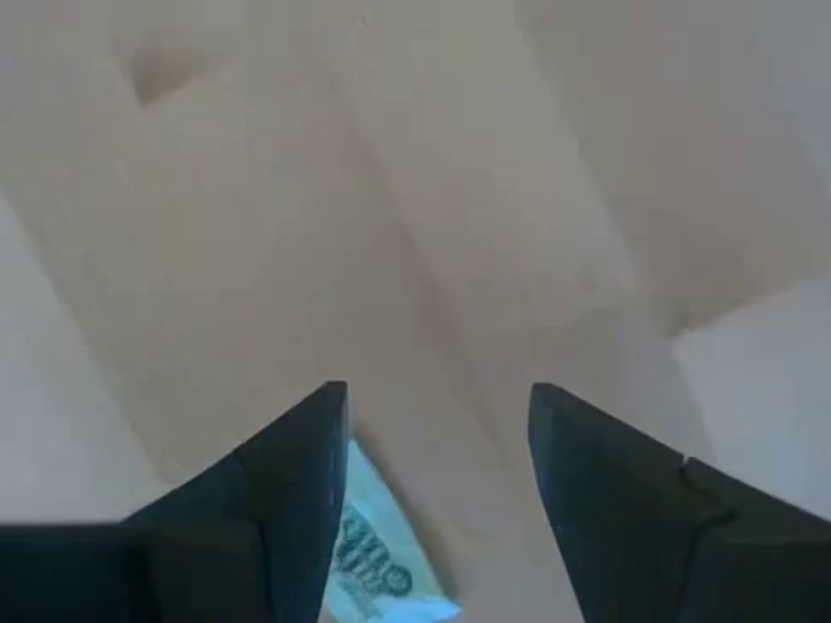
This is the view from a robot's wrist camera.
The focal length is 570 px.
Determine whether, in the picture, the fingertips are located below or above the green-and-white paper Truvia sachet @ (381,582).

Above

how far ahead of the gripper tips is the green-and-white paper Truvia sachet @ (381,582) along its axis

0.025 m

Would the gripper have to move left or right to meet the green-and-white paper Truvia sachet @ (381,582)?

Left

